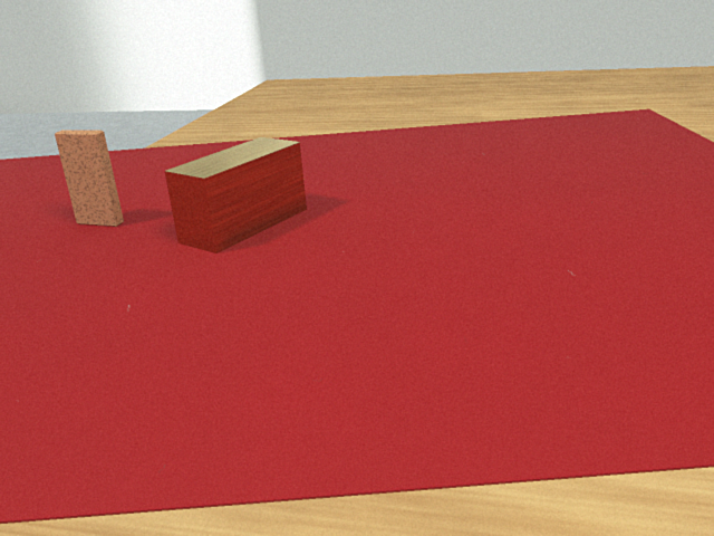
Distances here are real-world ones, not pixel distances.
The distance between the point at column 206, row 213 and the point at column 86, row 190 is 93 millimetres.
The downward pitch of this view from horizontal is 25°.
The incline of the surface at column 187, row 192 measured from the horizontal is 90°.
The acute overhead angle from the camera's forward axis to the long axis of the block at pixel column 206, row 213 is 38°.
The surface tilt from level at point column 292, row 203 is 90°.
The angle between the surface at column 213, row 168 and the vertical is 89°.
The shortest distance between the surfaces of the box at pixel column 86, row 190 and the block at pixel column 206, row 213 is 51 millimetres.
